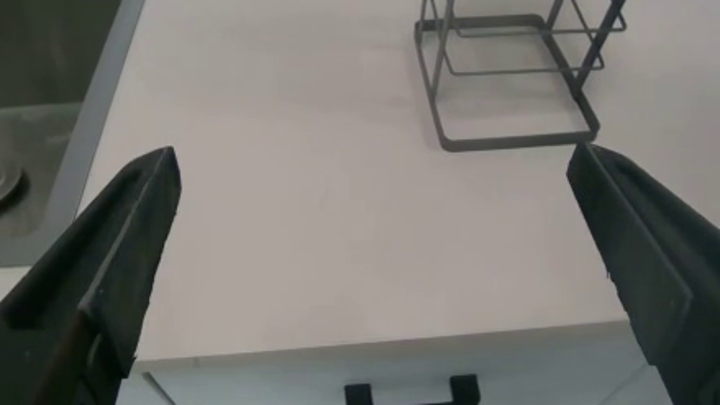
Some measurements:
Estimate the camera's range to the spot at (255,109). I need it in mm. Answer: 447 millimetres
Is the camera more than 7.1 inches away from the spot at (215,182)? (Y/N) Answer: Y
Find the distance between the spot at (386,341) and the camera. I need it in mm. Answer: 322 millimetres
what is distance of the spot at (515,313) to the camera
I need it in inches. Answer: 13.1 inches
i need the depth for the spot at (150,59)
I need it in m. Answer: 0.491 metres
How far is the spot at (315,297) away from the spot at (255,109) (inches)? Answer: 7.3 inches
